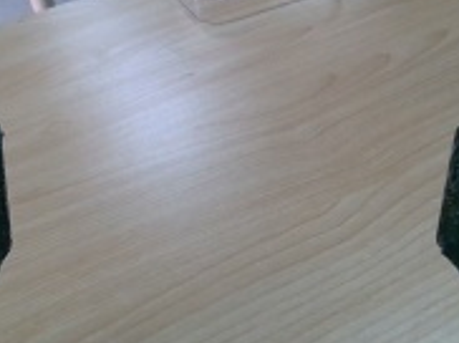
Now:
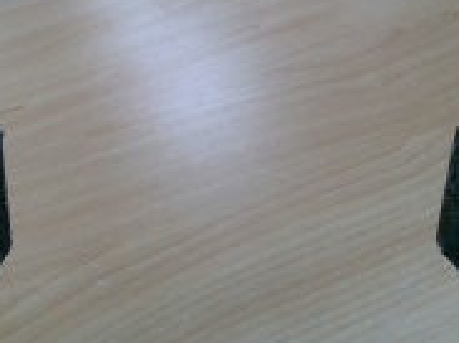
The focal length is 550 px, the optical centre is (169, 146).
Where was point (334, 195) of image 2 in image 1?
[268, 263]
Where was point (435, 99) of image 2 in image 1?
[368, 151]
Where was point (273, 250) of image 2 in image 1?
[205, 330]
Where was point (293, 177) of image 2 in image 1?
[227, 244]
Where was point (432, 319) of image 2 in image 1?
out of view
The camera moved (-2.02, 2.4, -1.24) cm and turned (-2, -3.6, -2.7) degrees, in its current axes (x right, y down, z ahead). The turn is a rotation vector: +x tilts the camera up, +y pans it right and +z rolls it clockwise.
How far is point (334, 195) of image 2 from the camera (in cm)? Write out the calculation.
In image 1: (268, 263)
Lens distortion: small
With the camera's turn undone = (268, 263) rotated by (2, 3.6, 2.7) degrees = (298, 250)
Parallax in y = 250 − 195 = 55 px
Pixels from centre = 250 − 146 = 104 px
Depth = (focal length × move down − pixels from centre × move ahead) ÷ parallax = (550 × 2.4 − 104 × (-1.24)) ÷ 55 = (1320 − (-128.96)) ÷ 55 = 1448.96 ÷ 55 = 26.3 cm
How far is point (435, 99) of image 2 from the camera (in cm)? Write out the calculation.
In image 1: (368, 151)
Lens distortion: small
With the camera's turn undone = (368, 151) rotated by (2, 3.6, 2.7) degrees = (408, 142)
Parallax in y = 142 − 99 = 43 px
Pixels from centre = 142 − 146 = -4 px
Depth = (focal length × move down − pixels from centre × move ahead) ÷ parallax = (550 × 2.4 − (-4) × (-1.24)) ÷ 43 = (1320 − 4.96) ÷ 43 = 1315.04 ÷ 43 = 30.6 cm
